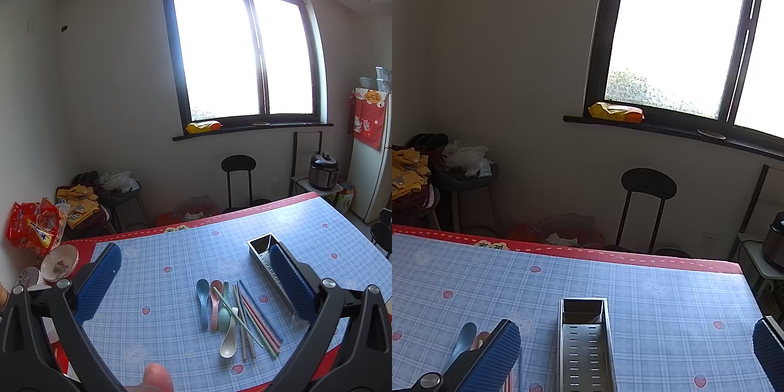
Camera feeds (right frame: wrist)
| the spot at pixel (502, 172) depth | 146.6 centimeters |
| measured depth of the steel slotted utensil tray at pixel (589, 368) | 44.7 centimeters |
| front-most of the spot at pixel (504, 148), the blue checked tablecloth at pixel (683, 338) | The blue checked tablecloth at pixel (683, 338) |
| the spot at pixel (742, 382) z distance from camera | 40.3 centimeters |
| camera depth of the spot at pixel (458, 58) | 123.7 centimeters |
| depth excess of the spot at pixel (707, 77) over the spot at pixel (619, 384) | 88.2 centimeters |
